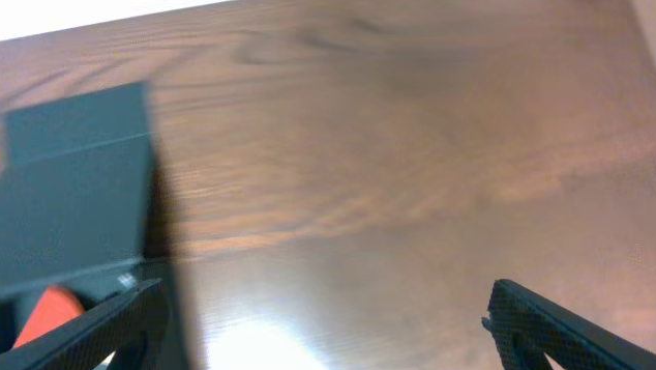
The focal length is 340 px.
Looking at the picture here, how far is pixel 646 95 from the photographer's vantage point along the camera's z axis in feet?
1.459

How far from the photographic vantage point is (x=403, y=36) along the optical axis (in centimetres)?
45.9

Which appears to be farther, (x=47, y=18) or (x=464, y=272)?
(x=47, y=18)

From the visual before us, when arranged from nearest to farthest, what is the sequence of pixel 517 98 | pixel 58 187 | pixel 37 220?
1. pixel 37 220
2. pixel 58 187
3. pixel 517 98

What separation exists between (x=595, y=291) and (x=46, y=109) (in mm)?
742

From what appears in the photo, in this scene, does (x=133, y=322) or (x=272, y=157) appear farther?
(x=272, y=157)

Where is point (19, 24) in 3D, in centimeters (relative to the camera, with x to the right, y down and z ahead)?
(-42.0, -21.8, 45.1)

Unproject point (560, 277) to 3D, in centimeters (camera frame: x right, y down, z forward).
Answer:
(28.5, 11.3, 41.0)

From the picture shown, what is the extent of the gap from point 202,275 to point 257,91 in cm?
24.6

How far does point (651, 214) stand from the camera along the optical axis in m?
0.421

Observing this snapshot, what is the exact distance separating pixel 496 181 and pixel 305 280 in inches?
10.66

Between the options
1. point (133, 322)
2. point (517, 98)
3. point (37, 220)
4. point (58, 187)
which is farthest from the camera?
point (517, 98)

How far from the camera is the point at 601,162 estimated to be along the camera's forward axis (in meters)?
0.432

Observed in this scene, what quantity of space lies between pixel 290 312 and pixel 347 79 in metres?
0.308

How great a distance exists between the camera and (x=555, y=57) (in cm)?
45.4

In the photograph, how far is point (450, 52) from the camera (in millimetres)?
456

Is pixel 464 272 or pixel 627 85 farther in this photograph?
pixel 627 85

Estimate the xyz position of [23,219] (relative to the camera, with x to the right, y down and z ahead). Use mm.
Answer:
(-350, 39, 380)

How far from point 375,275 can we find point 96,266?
0.304 metres

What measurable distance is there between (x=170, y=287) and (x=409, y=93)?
392 millimetres

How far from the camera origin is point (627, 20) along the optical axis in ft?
1.514

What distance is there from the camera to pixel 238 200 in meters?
0.427

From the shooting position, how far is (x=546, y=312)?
7.4 cm
